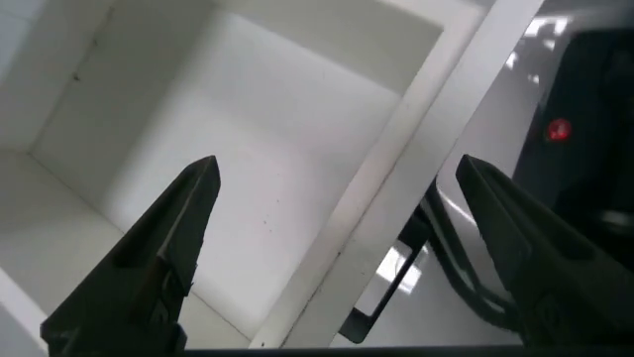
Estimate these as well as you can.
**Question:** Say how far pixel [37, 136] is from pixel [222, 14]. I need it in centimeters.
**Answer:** 27.8 centimeters

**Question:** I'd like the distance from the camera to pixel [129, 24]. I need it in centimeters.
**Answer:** 40.2 centimeters

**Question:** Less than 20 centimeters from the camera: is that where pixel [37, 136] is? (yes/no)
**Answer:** no

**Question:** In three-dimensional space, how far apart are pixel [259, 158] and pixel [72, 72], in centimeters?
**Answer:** 26.9 centimeters

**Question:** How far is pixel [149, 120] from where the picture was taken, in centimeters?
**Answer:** 38.4 centimeters

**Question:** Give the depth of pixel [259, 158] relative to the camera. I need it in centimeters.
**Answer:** 34.5 centimeters

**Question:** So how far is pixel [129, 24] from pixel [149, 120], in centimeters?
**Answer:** 12.9 centimeters

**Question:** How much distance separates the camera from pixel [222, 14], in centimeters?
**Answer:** 37.3 centimeters

